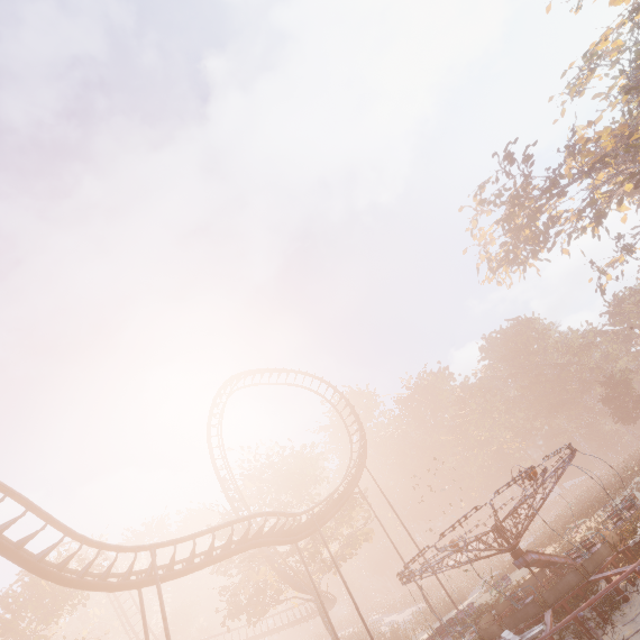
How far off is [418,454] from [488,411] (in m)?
17.8

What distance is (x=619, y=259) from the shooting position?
112 ft

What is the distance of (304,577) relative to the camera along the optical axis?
1273 inches

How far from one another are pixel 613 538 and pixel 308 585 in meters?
24.8

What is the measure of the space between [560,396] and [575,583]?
2686 inches

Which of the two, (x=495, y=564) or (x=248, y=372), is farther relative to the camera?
(x=495, y=564)

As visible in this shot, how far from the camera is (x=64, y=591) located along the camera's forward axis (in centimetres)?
2693

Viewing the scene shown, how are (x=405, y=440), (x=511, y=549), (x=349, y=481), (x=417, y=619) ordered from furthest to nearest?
(x=405, y=440)
(x=417, y=619)
(x=349, y=481)
(x=511, y=549)

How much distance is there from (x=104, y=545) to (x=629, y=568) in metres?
17.7

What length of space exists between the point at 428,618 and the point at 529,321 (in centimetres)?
4977

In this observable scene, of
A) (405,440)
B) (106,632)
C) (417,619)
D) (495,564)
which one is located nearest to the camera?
(106,632)

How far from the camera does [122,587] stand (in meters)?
14.2

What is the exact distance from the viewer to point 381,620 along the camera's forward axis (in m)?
48.7

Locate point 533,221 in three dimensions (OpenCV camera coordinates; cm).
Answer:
(1965, -906, 3362)

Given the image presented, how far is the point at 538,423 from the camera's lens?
79.8m

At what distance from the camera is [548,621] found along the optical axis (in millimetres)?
11225

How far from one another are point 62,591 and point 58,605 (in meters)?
1.36

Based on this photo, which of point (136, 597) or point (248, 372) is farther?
point (136, 597)

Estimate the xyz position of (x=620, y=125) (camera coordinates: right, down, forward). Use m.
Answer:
(24.93, -16.21, 30.51)

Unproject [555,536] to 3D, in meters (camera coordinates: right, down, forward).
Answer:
(19.05, 17.52, 29.96)

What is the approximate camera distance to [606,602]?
12.1 m

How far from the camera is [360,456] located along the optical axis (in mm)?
31184

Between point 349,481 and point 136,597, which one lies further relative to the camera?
point 136,597
